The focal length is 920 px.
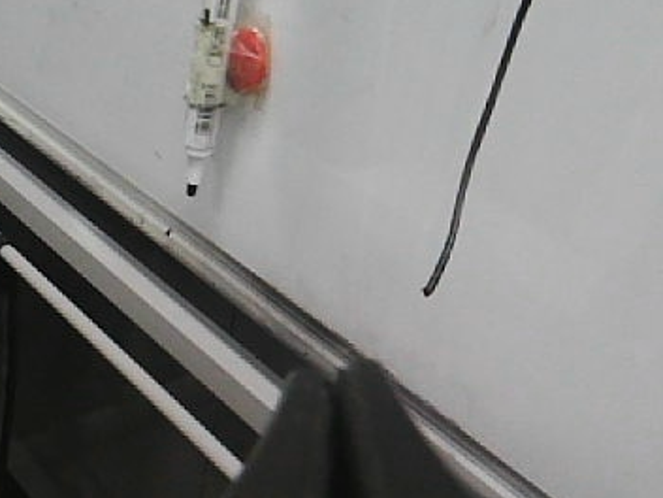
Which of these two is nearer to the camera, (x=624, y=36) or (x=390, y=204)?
(x=624, y=36)

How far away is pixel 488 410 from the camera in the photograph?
345mm

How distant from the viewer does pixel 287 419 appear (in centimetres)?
9.8

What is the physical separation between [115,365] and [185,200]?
5.33 inches

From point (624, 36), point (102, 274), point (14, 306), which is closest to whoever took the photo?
point (624, 36)

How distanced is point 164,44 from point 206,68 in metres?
0.07

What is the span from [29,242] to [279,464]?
21.85 inches

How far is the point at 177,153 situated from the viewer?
0.46 metres

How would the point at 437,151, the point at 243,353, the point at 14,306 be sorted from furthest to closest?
1. the point at 14,306
2. the point at 243,353
3. the point at 437,151

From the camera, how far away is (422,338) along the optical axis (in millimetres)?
361

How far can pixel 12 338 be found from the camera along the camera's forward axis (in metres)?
0.67

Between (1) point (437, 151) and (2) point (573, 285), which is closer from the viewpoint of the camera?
(2) point (573, 285)

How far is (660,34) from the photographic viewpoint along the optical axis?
0.877 feet

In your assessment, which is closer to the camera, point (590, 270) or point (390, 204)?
point (590, 270)

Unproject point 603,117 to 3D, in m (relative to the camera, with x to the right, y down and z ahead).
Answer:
(0.085, -0.041, 0.286)

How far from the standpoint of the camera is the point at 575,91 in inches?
11.46

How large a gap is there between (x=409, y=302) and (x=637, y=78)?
0.423 feet

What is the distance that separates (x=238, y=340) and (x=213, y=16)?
0.526 ft

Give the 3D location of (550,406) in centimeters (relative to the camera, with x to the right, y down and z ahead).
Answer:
(7.6, 5.4, 32.4)

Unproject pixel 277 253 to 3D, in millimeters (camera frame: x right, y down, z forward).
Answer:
(-24, 2, 416)

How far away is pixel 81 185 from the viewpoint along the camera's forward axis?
533 mm

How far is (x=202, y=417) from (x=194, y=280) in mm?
79

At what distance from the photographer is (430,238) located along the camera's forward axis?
0.35 metres
